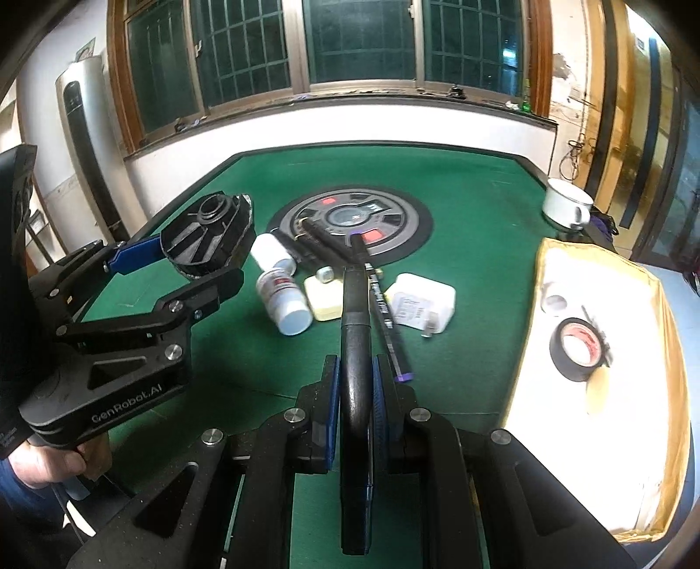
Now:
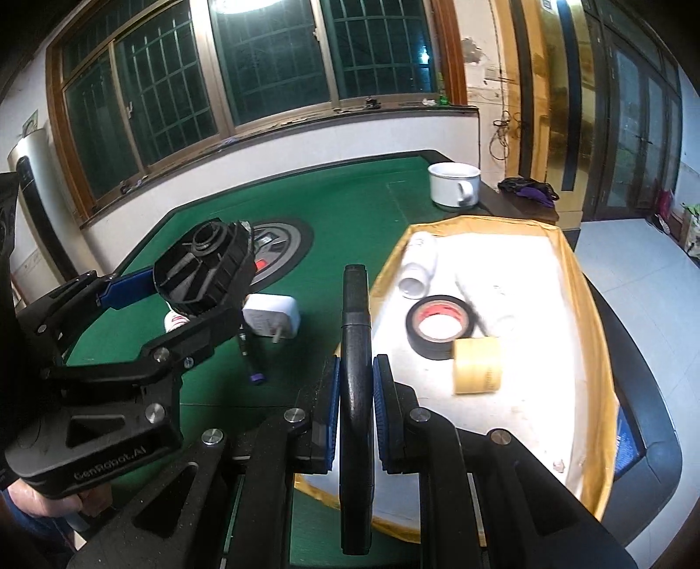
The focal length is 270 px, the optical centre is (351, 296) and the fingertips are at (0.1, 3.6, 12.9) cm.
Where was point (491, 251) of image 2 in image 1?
[610, 286]
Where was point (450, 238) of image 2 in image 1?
[579, 262]
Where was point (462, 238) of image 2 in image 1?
[588, 265]
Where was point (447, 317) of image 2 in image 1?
[580, 340]
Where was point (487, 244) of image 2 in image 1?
[607, 278]
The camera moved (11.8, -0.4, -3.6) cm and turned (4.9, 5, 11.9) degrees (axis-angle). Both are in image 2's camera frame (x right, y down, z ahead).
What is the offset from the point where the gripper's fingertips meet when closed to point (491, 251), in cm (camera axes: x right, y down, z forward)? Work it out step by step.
Match in image 1: (610, 286)
Lens distortion: too large to triangulate
Depth by eye ≈ 26.0 cm
Right of the camera ≈ 15.2 cm
Down from the camera ≈ -4.8 cm
From the fingertips = (right, down, depth) - fingertips = (15.2, -4.8, 26.0) - (0.1, 3.6, 12.9) = (15.1, -8.4, 13.1) cm
If I closed now, would that point be between the fingertips? no
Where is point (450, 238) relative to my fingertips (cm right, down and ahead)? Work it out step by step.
Match in image 1: (579, 262)
Lens distortion: too large to triangulate
Depth by eye ≈ 28.6 cm
Right of the camera ≈ 11.3 cm
Down from the camera ≈ -6.6 cm
From the fingertips = (right, down, depth) - fingertips = (11.3, -6.6, 28.6) - (0.1, 3.6, 12.9) = (11.2, -10.2, 15.7) cm
If I closed now, would that point be between the fingertips? no
